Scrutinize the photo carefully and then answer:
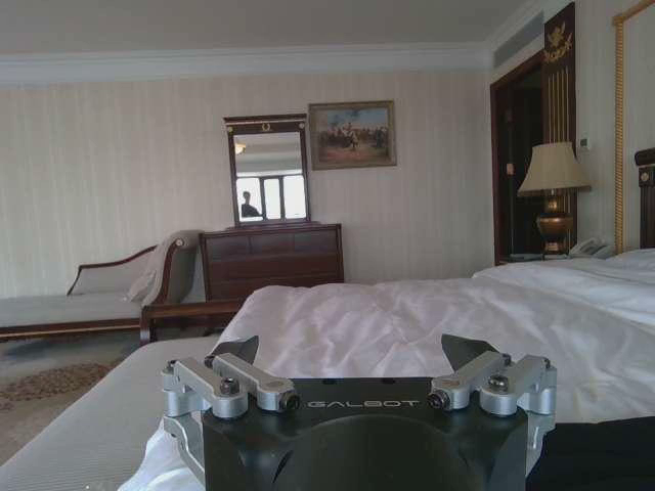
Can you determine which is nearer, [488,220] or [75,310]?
[75,310]

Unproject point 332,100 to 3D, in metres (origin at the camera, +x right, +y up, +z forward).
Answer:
(0.029, 1.404, 3.748)

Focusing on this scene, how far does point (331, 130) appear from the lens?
375.9 centimetres

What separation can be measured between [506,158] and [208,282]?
2.93 m

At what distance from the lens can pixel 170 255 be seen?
3.01 m

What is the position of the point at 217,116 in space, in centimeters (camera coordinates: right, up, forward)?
(-101.5, 123.5, 366.5)

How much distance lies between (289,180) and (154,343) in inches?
91.06

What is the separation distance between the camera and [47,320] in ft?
9.62

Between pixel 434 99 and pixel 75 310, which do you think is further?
pixel 434 99

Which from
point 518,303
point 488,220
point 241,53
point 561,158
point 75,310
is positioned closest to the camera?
point 518,303

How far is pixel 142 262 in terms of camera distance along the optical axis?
11.714ft

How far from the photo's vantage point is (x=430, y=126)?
385.2 centimetres

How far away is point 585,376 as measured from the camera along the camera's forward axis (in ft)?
2.54

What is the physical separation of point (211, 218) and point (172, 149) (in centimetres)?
70.6

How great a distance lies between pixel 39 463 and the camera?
0.87 m

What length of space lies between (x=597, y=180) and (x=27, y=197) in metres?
4.52

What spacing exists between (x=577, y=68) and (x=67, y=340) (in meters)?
4.43

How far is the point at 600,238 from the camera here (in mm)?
2395

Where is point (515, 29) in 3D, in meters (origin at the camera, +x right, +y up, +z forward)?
(1.556, 1.861, 3.345)

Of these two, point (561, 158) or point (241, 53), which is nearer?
point (561, 158)

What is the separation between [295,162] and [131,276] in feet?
5.85

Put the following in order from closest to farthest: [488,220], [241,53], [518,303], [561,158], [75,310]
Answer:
[518,303] → [561,158] → [75,310] → [241,53] → [488,220]

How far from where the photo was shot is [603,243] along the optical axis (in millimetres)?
2329
